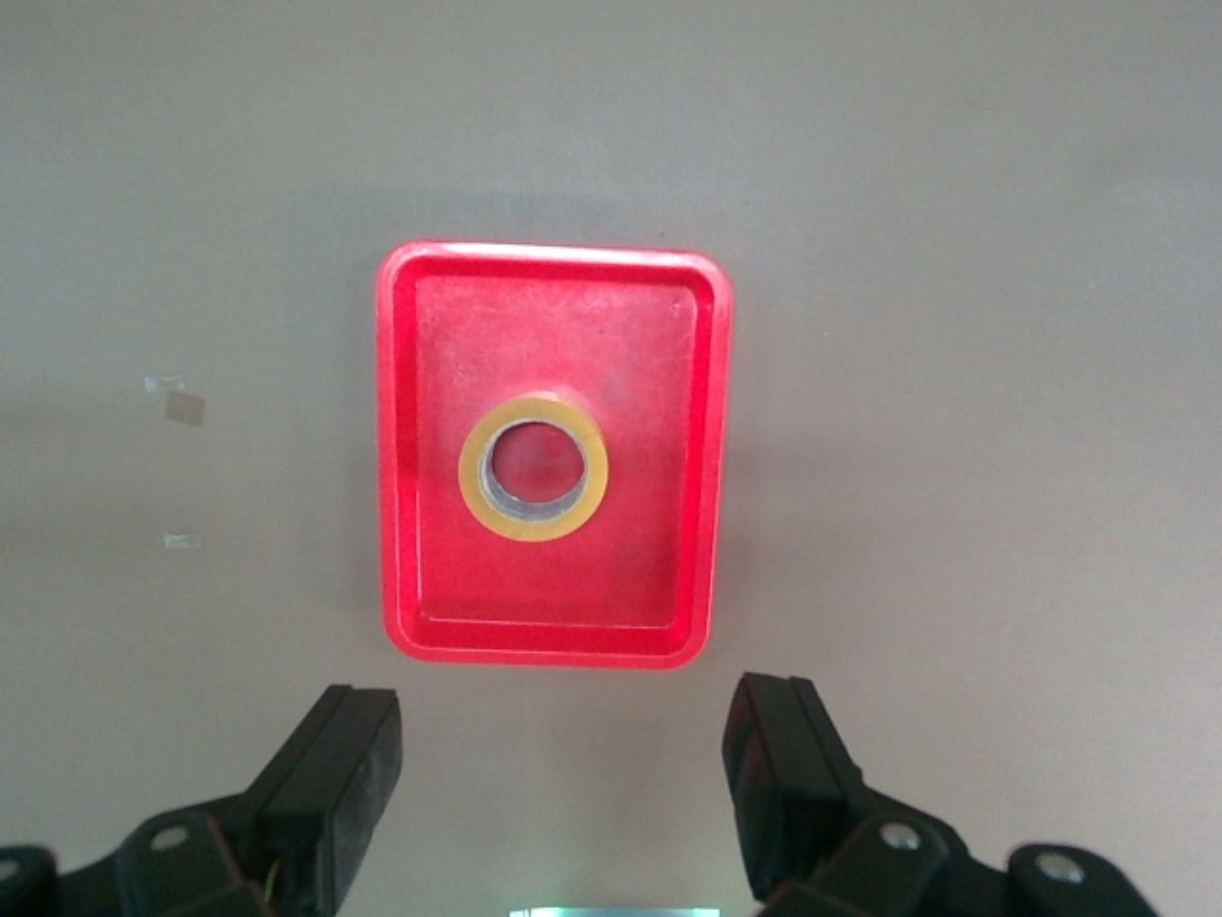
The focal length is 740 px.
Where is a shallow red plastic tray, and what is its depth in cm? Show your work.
Location: (613, 335)
Endpoints: (539, 664), (556, 246)
Apparent span = sqrt((556 - 539)^2 + (664 - 246)^2) = 418 px
Actual span ≈ 32.9 cm
Depth = focal length * actual span / apparent span = 740 * 32.9 / 418 = 58.2 cm
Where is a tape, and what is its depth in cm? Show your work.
Location: (524, 520)
Endpoints: (460, 486), (606, 450)
Apparent span = sqrt((606 - 460)^2 + (486 - 450)^2) = 150 px
Actual span ≈ 11.3 cm
Depth = focal length * actual span / apparent span = 740 * 11.3 / 150 = 55.7 cm
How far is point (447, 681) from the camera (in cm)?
63.9
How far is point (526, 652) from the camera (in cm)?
60.0
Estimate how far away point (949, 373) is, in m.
0.588
